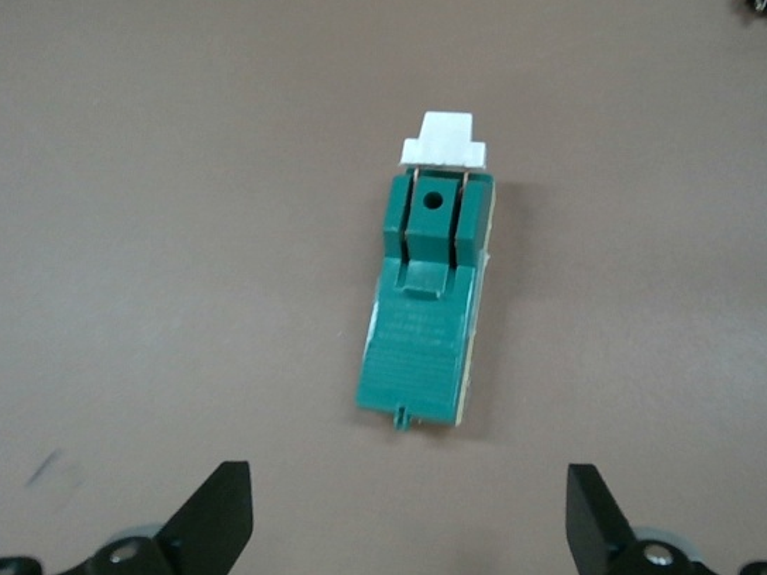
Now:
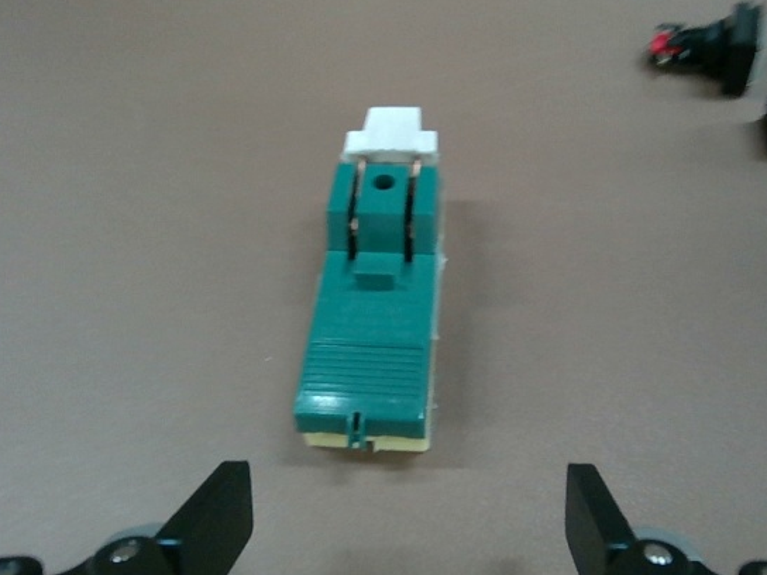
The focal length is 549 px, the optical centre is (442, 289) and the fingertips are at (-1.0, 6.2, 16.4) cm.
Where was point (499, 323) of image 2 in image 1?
[535, 313]
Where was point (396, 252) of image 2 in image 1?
[442, 263]
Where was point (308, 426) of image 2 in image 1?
[364, 408]
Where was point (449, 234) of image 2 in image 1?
[496, 224]
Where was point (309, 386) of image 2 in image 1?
[365, 383]
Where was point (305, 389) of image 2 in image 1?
[361, 385]
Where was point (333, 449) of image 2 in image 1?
[387, 416]
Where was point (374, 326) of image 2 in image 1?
[418, 333]
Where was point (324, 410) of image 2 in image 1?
[376, 404]
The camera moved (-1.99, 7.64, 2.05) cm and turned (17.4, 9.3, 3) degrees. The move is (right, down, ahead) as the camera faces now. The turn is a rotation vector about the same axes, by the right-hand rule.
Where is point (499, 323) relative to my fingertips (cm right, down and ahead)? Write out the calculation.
In image 1: (535, 313)
Lens distortion: small
With the camera's turn undone = (535, 313) rotated by (-17.4, -9.3, -3) degrees = (453, 483)
Shift in y = 483 - 323 = 160 px
Pixels from centre = 483 - 289 = 194 px
Depth = (focal length * move down - pixels from centre * move ahead) / shift = (549 * 7.64 - 194 * 2.05) / 160 = (4194.36 - 397.7) / 160 = 3796.66 / 160 = 23.7 cm
Right of the camera = (x - centre x) * depth / focal length = (499 - 442) * 23.7 / 549 = 2.5 cm
Down from the camera = (y - centre y) * depth / focal length = (323 - 289) * 23.7 / 549 = 1.5 cm
Offset = (right, down, depth) - fingertips = (2.5, 1.5, 23.7) - (-1.0, 6.2, 16.4) = (3.5, -4.7, 7.3) cm
Between the fingers? no
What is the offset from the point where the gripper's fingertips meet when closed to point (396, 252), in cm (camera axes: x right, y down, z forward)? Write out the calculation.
In image 1: (442, 263)
Lens distortion: small
With the camera's turn undone = (442, 263) rotated by (-17.4, -9.3, -3) degrees = (353, 437)
Shift in y = 437 - 252 = 185 px
Pixels from centre = 437 - 289 = 148 px
Depth = (focal length * move down - pixels from centre * move ahead) / shift = (549 * 7.64 - 148 * 2.05) / 185 = (4194.36 - 303.4) / 185 = 3890.96 / 185 = 21.0 cm
Right of the camera = (x - centre x) * depth / focal length = (396 - 442) * 21.0 / 549 = -1.8 cm
Down from the camera = (y - centre y) * depth / focal length = (252 - 289) * 21.0 / 549 = -1.4 cm
Offset = (right, down, depth) - fingertips = (-1.8, -1.4, 21.0) - (-1.0, 6.2, 16.4) = (-0.8, -7.6, 4.6) cm
Between the fingers? no
